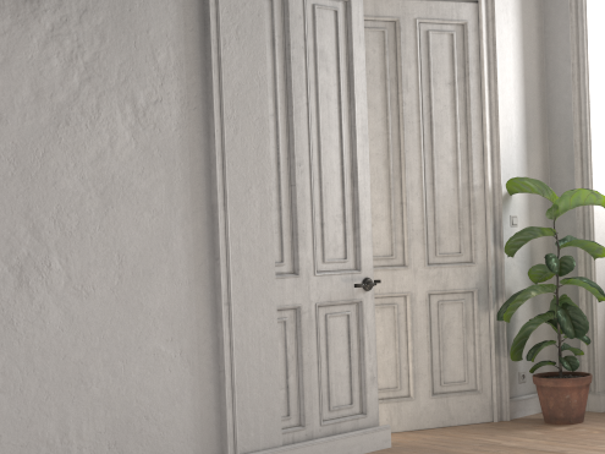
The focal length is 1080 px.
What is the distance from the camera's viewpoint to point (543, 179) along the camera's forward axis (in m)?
7.62

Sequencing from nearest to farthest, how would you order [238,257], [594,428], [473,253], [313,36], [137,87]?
[137,87], [238,257], [313,36], [594,428], [473,253]

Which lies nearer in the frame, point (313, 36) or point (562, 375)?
point (313, 36)

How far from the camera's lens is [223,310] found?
563 cm

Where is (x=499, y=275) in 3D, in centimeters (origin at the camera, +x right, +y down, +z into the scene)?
(132, 33, 721)

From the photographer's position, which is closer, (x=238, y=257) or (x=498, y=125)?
(x=238, y=257)

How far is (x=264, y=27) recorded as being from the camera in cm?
596

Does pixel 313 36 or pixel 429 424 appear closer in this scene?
pixel 313 36

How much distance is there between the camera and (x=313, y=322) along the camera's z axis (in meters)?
6.14

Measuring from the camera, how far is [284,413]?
599 cm

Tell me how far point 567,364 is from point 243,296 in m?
2.36

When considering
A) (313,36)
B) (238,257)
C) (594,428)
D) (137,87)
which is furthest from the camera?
(594,428)

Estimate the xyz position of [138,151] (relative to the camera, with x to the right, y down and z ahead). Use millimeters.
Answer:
(-798, -369, 5394)

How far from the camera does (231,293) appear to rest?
5.72 m

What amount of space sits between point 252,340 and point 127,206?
3.38 ft

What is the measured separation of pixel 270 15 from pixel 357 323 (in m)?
1.84

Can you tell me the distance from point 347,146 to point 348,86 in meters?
0.36

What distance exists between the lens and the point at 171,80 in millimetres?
5542

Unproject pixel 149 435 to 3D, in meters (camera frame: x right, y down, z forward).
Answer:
(-0.75, 1.02, 5.36)

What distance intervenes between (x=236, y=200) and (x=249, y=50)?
2.66 ft

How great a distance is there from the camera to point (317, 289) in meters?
6.17

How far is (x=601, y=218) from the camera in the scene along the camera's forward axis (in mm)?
7455

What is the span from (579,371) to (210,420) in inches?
121
